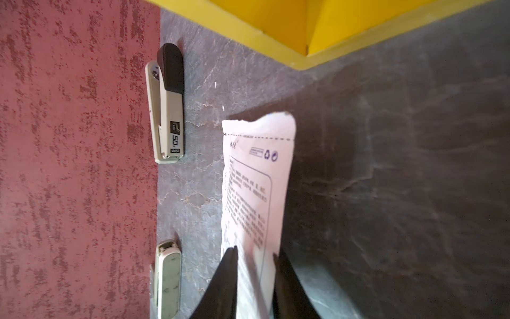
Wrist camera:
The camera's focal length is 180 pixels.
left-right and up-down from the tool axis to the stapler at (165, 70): 11.7 cm left / 7.7 cm up
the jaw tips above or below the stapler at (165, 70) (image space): below
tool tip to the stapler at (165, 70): 24.2 cm
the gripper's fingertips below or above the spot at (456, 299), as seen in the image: above
